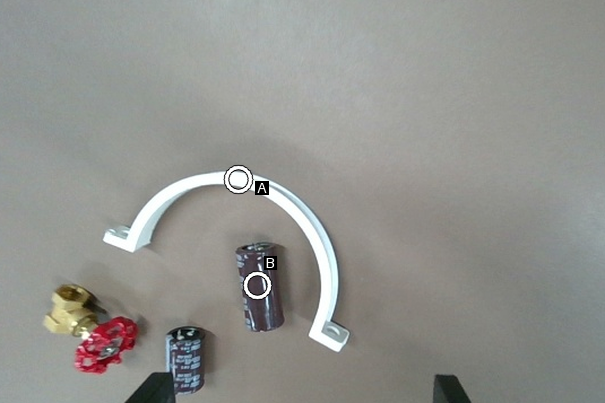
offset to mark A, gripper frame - 56 mm left; 87 mm up; 153 mm forward.
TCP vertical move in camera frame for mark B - Up.
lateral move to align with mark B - 43 mm left.
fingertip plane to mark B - 154 mm.
